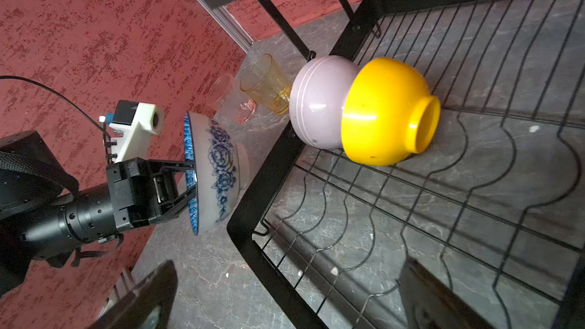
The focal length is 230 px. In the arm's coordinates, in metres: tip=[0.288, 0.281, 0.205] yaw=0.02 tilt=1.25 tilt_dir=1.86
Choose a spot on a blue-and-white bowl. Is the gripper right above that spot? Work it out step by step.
Blue-and-white bowl: at (219, 176)
Spot straight below the gripper: (410, 311)
Gap right in the image ~ -0.091 m
Gap up in the image ~ 0.092 m
Image right, in the arm's axes = (cos(yaw), sin(yaw)) = (cos(0.02), sin(0.02)) = (1.000, 0.020)
Image up, in the arm's axes = (-sin(yaw), cos(yaw)) = (-0.020, 1.000)
Move = gap right * image right + gap up * image up = -0.091 * (1.000, 0.020) + 0.092 * (-0.020, 1.000) = (-0.093, 0.090) m
New position = tip + move = (0.288, 0.281) + (-0.093, 0.090) = (0.195, 0.371) m
Length of the move = sqrt((-0.093)**2 + 0.090**2) = 0.129 m
Lined up (within 0.02 m)? 0.129 >= 0.02, so no
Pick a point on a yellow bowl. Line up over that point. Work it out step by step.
Yellow bowl: at (391, 110)
Spot straight below the gripper: (410, 311)
Gap right in the image ~ 0.056 m, ignoring height (the point only appears left of the landing spot because of the viewpoint)
Gap up in the image ~ 0.129 m
Image right, in the arm's axes = (cos(yaw), sin(yaw)) = (cos(0.02), sin(0.02)) = (1.000, 0.020)
Image up, in the arm's axes = (-sin(yaw), cos(yaw)) = (-0.020, 1.000)
Move = gap right * image right + gap up * image up = 0.056 * (1.000, 0.020) + 0.129 * (-0.020, 1.000) = (0.053, 0.130) m
New position = tip + move = (0.288, 0.281) + (0.053, 0.130) = (0.341, 0.411) m
Length of the move = sqrt(0.053**2 + 0.130**2) = 0.140 m
Already lined up (within 0.02 m)? 0.140 >= 0.02, so no
